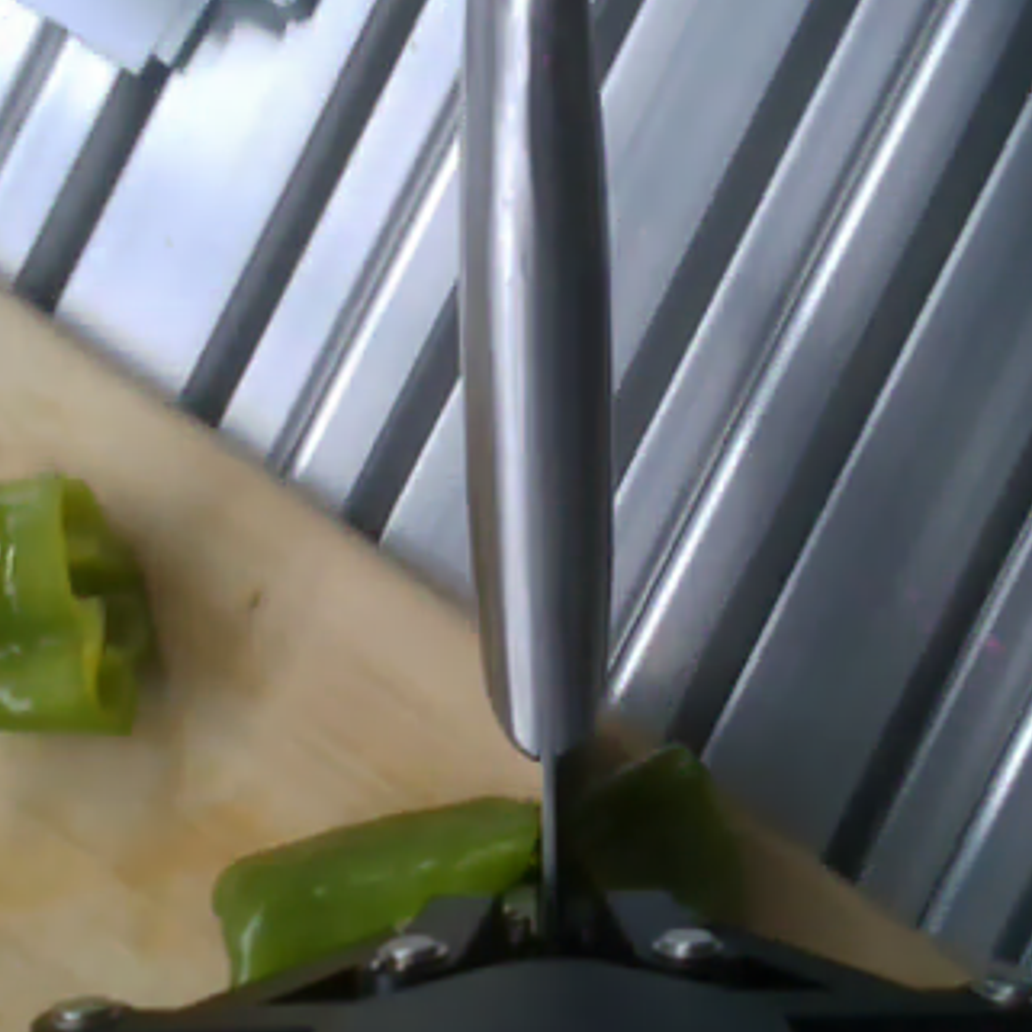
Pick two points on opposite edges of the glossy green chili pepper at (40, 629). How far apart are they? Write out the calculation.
Real span: about 4.5 cm
Opposite edges: (26, 479), (50, 732)
Span in the image = sqrt((50 - 26)^2 + (732 - 479)^2) = 254 px
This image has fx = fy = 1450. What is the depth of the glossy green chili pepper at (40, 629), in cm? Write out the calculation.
Distance from the camera = focal length * real span / span in the image = 1450 * 4.5 / 254 = 25.7 cm
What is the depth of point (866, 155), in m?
0.298
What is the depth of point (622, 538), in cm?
29.7
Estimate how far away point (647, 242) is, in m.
0.298
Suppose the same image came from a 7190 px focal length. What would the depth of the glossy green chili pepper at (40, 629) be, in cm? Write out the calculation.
Distance from the camera = focal length * real span / span in the image = 7190 * 4.5 / 254 = 127.4 cm
